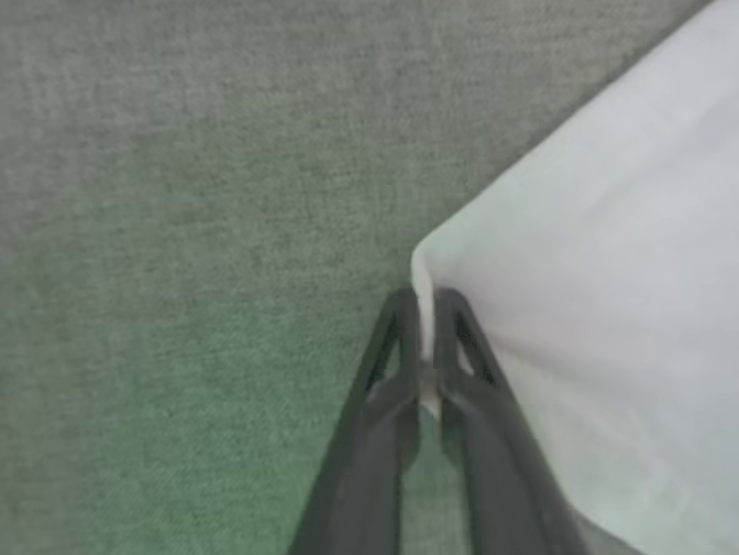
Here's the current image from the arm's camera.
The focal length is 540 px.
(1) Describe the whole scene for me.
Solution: Two dark gripper fingers reach in from the bottom of the frame, on either side of a folded edge of pale fabric. The fabric fills much of the right side and lies over a woven-looking surface that shades from grey at the top to green lower down. The image is a bit blurry and nothing else is clearly visible.
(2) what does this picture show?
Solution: A close-up of a two-finger gripper at the corner of a piece of white fabric, over a grey-green textured surface.
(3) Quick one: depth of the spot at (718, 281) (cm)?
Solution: 10.2
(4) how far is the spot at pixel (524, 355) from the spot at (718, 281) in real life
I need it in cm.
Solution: 4.2
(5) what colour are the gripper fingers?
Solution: They're dark grey.
